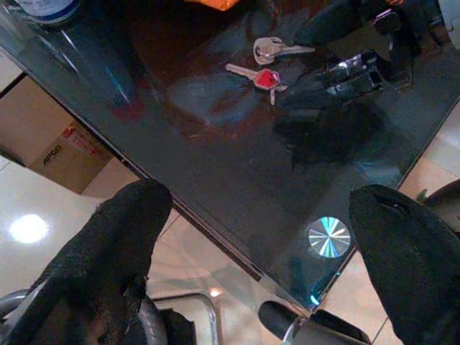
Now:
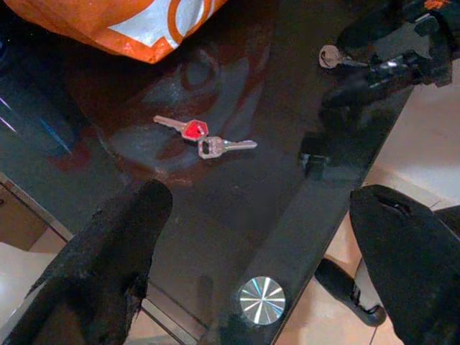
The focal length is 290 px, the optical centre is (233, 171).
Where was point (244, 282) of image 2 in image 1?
[312, 221]
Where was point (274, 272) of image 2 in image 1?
[340, 214]
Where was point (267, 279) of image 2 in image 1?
[335, 219]
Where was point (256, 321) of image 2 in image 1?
[323, 254]
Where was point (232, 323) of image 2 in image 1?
[301, 256]
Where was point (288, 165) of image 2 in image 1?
[354, 116]
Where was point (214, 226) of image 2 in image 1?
[283, 171]
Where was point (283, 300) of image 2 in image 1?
[349, 237]
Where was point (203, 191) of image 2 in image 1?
[272, 139]
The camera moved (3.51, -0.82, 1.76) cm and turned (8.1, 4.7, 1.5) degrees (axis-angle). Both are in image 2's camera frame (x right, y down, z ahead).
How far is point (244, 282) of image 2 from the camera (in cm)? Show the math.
Match in image 1: (312, 221)
Lens distortion: small
Without the rotation = (312, 221) rotated by (-8.1, -4.7, -1.5) degrees = (291, 261)
Parallax in x = 291 - 244 = 47 px
Pixels from centre = 291 - 233 = 58 px
Depth = (focal length × move right - pixels from centre × move ahead) / parallax = (290 × 3.51 - 58 × 1.76) / 47 = (1017.9 - 102.08) / 47 = 915.82 / 47 = 19.5 cm
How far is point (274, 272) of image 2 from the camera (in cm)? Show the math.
Match in image 1: (340, 214)
Lens distortion: small
Without the rotation = (340, 214) rotated by (-8.1, -4.7, -1.5) degrees = (318, 253)
Parallax in x = 318 - 274 = 44 px
Pixels from centre = 318 - 233 = 85 px
Depth = (focal length × move right - pixels from centre × move ahead) / parallax = (290 × 3.51 - 85 × 1.76) / 44 = (1017.9 - 149.6) / 44 = 868.3 / 44 = 19.7 cm
